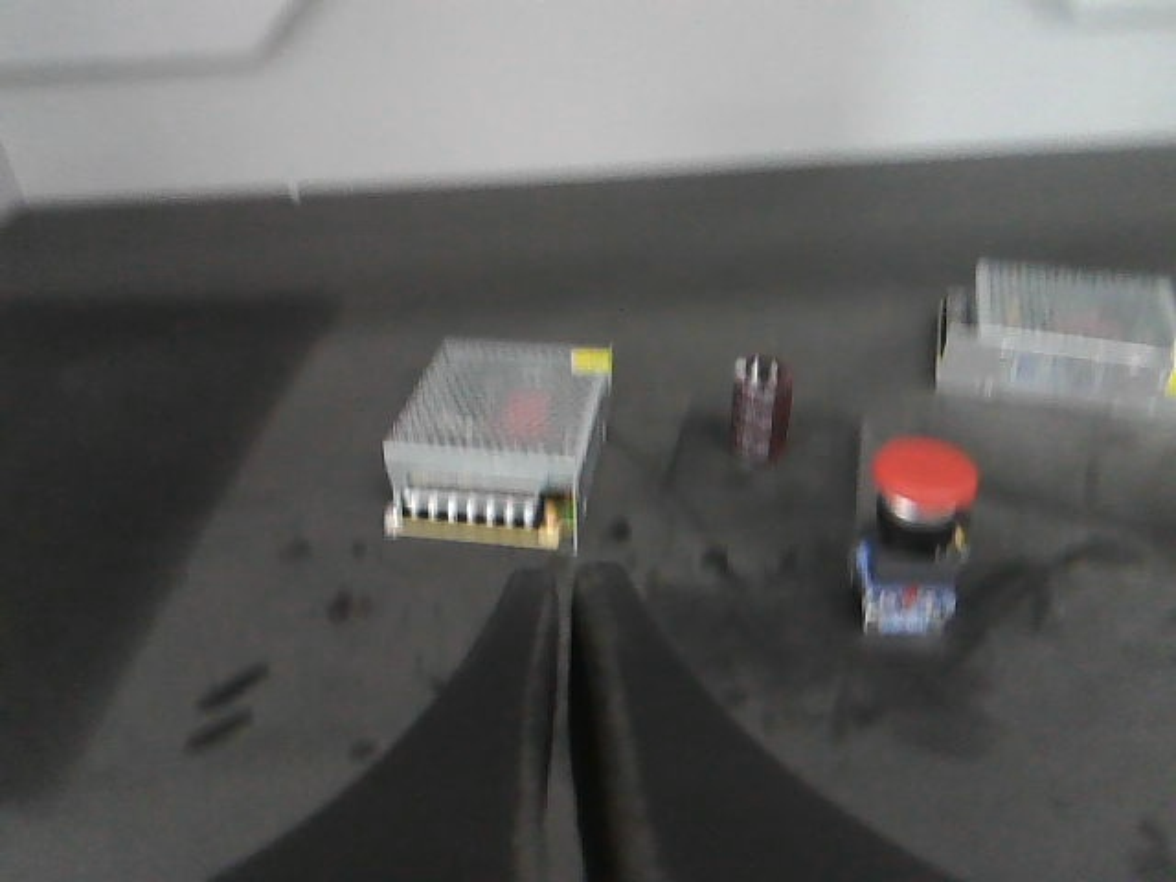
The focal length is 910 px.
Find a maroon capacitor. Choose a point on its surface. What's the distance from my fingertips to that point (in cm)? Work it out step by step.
Where the fingertips would meet: pixel (567, 629), depth ≈ 12.0 cm
Maroon capacitor: pixel (761, 403), depth ≈ 46.1 cm
Forward = object depth - fingertip depth = 46.1 - 12.0 = 34.1 cm
Right of the fingertips ≈ 9.9 cm
Down from the fingertips ≈ -2.9 cm
Distance = √(forward² + right² + down²) = √(34.1² + 9.9² + (-2.9)²) = 35.6 cm
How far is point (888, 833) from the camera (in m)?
0.31
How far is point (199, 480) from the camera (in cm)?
49.3
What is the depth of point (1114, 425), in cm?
50.0
